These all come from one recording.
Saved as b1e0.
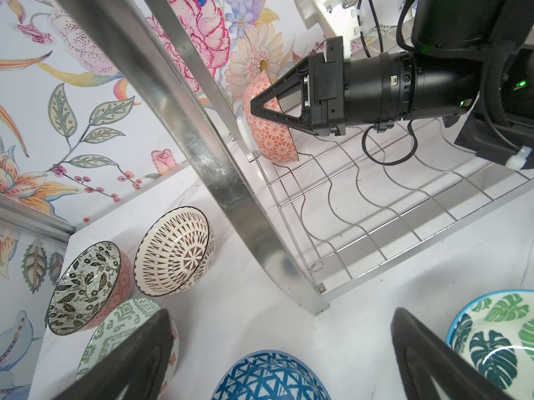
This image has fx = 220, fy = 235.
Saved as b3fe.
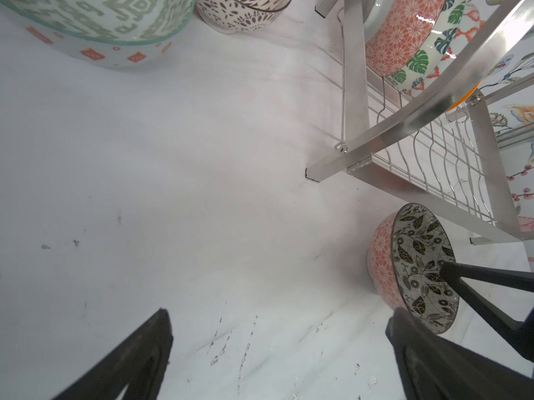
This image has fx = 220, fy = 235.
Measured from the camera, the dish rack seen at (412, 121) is 15 centimeters away.
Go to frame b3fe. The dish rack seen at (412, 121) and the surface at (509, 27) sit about 6 centimeters from each other.
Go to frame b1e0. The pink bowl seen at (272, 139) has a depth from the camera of 26 centimeters.
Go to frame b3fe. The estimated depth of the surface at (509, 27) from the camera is 11 centimeters.
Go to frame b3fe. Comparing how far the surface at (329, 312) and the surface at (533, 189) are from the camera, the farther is the surface at (533, 189).
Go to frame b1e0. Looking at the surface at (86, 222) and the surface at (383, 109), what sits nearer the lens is the surface at (383, 109).
